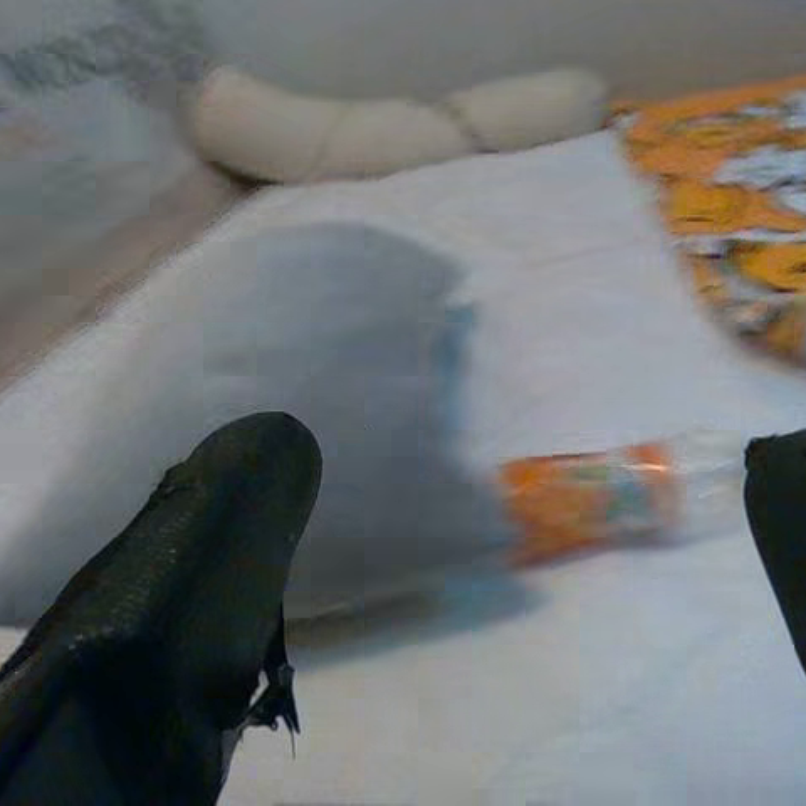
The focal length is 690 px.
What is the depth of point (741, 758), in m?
0.31
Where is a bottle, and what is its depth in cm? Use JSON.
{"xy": [670, 491], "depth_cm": 37.7}
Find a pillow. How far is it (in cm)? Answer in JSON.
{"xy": [313, 323], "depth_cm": 38.6}
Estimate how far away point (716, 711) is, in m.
0.32
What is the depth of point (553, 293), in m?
0.69
